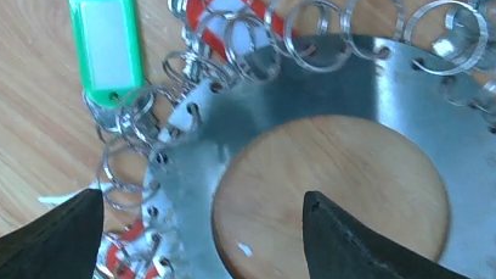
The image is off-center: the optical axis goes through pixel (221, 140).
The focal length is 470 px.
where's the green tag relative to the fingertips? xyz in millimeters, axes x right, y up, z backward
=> (-34, 67, -11)
